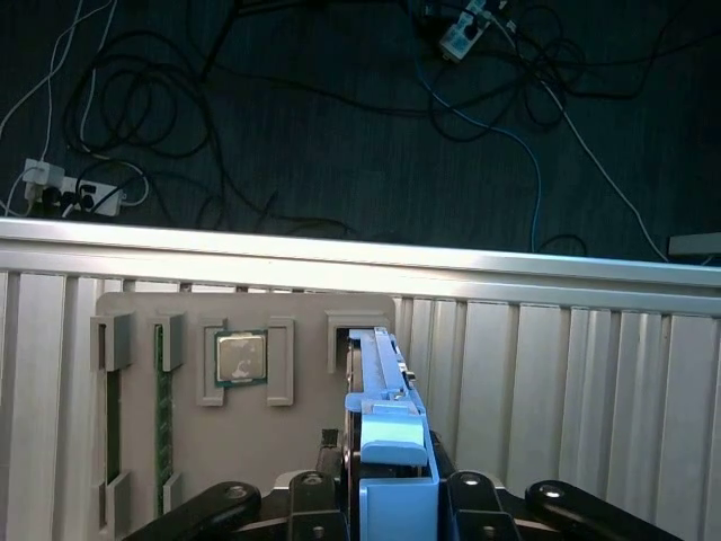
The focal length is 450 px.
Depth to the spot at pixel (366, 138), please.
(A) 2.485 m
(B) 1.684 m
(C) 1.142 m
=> (C) 1.142 m
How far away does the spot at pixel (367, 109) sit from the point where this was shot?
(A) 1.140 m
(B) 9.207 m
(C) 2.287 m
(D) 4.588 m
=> (A) 1.140 m
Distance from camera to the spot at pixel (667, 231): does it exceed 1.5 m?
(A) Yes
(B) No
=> (B) No
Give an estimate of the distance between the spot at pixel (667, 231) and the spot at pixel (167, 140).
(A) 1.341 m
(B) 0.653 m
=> (A) 1.341 m
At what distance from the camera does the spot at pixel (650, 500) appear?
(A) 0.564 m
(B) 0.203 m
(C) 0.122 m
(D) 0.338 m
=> (D) 0.338 m
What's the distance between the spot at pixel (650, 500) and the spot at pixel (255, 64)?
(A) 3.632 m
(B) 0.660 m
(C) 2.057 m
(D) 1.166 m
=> (D) 1.166 m
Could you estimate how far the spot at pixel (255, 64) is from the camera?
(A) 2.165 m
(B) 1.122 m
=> (B) 1.122 m
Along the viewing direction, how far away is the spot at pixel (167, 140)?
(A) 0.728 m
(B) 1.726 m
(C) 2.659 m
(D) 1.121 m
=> (D) 1.121 m
